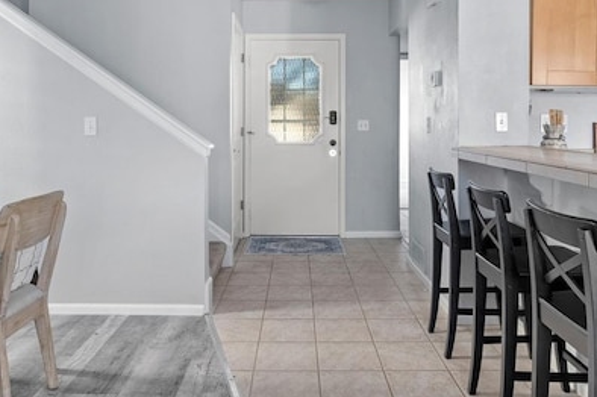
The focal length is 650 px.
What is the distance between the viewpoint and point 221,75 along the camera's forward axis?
5.02 meters

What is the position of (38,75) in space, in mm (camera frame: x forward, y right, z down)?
(3669, -1471, -699)

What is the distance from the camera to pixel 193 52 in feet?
16.4

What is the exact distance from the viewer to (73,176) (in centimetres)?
371

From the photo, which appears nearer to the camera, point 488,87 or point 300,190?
point 488,87

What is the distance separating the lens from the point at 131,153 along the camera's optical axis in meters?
3.70

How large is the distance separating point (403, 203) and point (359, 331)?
571cm

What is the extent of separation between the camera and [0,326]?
2.20m

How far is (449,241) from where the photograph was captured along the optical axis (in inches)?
125

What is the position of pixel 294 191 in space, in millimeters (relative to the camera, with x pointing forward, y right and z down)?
(6441, -38, -68)

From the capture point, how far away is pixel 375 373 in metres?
2.90

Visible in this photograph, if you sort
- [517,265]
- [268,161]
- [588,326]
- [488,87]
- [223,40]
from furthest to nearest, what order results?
[268,161] > [223,40] > [488,87] > [517,265] > [588,326]

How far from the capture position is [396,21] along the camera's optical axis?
5.80m

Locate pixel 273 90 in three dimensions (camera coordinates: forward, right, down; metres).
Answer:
(6.37, -0.24, -1.06)

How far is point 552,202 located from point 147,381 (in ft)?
6.29

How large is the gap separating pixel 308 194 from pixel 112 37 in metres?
2.42

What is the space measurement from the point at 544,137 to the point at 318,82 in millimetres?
3111

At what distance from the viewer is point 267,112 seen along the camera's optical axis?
251 inches

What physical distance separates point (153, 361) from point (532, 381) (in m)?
1.75

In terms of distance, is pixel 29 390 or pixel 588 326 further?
pixel 29 390

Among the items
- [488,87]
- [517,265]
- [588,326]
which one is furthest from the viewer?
[488,87]

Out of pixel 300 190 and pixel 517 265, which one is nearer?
pixel 517 265

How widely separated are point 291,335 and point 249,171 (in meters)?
3.17
